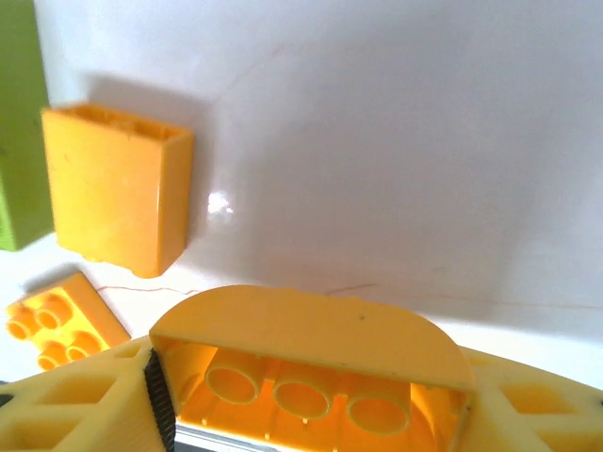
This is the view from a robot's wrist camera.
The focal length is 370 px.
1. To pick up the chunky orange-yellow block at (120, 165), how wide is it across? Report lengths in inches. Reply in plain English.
For the chunky orange-yellow block at (120, 165), the width is 1.3 inches.
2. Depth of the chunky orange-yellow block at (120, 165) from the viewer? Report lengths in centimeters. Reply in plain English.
The chunky orange-yellow block at (120, 165) appears at a camera distance of 8.6 centimeters.
